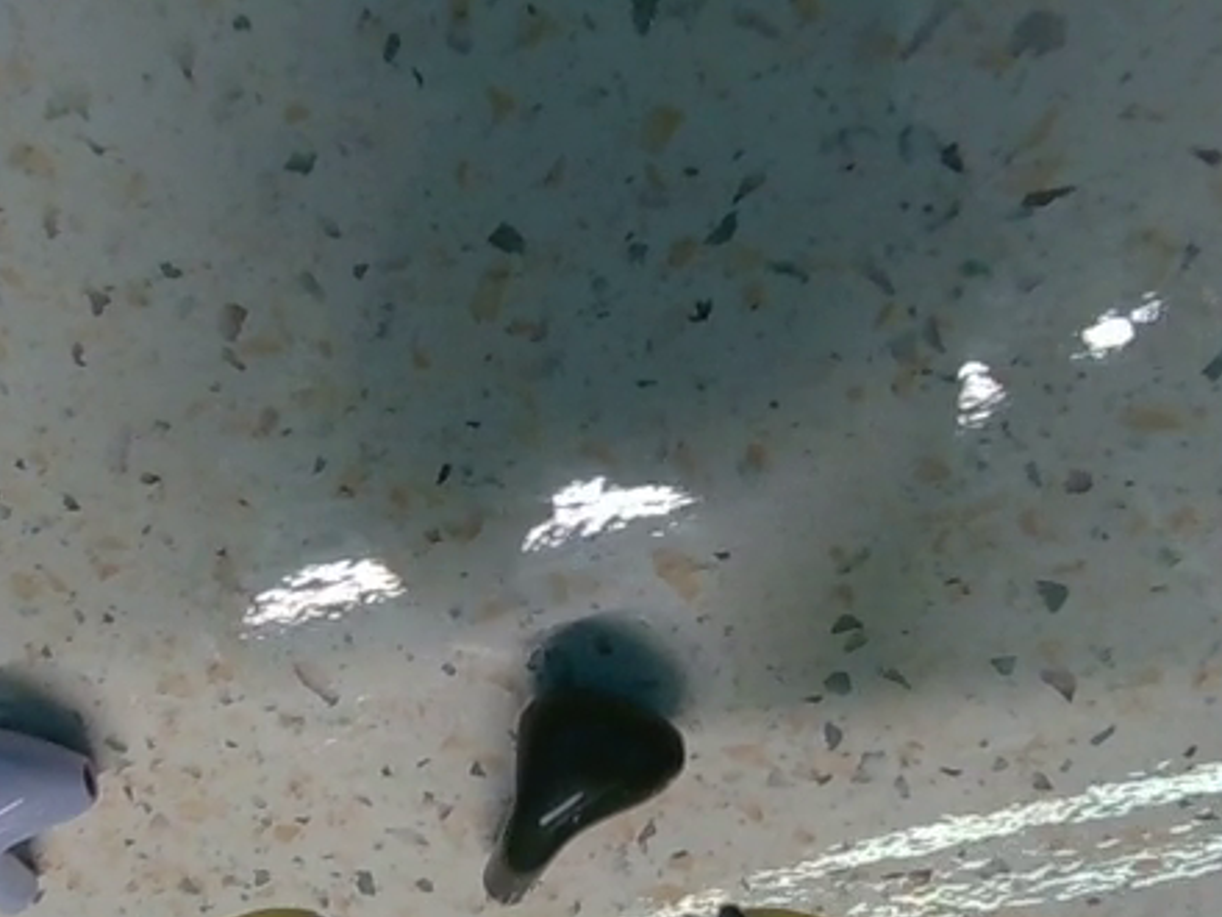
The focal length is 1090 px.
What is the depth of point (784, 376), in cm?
9.1
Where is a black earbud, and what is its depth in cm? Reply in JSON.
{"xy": [598, 754], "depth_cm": 10.4}
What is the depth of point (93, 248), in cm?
9.5
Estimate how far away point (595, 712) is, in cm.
10.7
